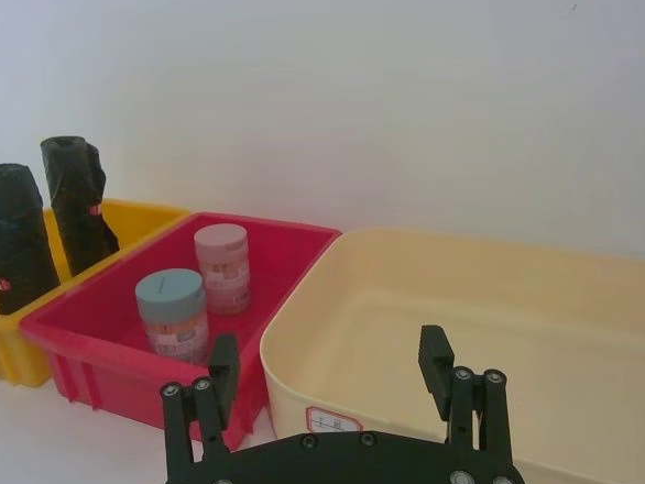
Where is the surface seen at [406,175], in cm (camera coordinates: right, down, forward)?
(9.3, -7.4, 48.4)

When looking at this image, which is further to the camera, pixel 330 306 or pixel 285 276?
pixel 285 276

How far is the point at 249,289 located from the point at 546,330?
0.946 ft

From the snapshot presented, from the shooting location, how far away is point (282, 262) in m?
0.48

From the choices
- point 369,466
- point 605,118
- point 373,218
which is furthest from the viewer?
point 373,218

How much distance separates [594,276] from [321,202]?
0.29 m

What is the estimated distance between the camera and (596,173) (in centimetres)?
42.8

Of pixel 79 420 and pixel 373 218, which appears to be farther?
pixel 373 218

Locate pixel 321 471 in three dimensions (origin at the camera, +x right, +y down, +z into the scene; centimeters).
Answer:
(0.0, 5.6, 10.4)

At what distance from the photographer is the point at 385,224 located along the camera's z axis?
1.688ft

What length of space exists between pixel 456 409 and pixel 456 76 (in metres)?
0.38

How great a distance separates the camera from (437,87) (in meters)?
0.44

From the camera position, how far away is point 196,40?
19.28 inches

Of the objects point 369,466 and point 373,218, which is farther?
point 373,218

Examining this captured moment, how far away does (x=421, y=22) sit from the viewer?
0.42m

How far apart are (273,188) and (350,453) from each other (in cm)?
45.2

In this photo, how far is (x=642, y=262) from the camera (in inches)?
14.95

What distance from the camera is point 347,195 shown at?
0.51 meters

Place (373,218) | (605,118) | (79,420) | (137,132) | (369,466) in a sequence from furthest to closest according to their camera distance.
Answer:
(137,132) → (373,218) → (605,118) → (79,420) → (369,466)

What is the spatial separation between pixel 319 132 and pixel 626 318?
355 mm

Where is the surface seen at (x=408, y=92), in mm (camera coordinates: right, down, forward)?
(88, -153, 448)

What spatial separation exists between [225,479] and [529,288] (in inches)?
15.19

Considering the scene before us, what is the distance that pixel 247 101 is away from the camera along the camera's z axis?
50.3 centimetres
